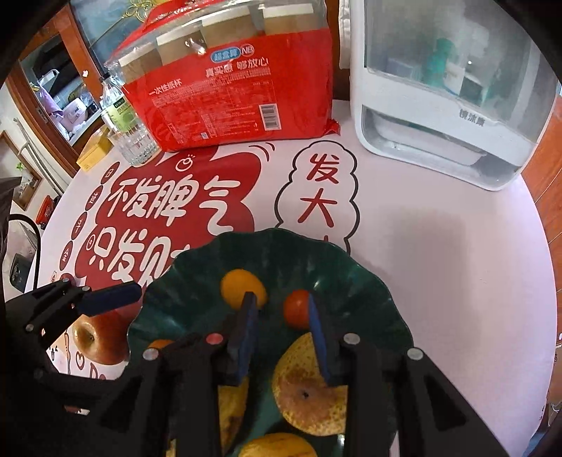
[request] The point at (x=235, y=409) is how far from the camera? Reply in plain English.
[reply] Depth: 110 millimeters.
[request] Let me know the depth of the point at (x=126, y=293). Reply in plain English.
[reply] Close to 132 millimeters.
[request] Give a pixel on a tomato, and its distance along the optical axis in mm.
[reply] (x=296, y=313), 147 millimeters
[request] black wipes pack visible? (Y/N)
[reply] N.
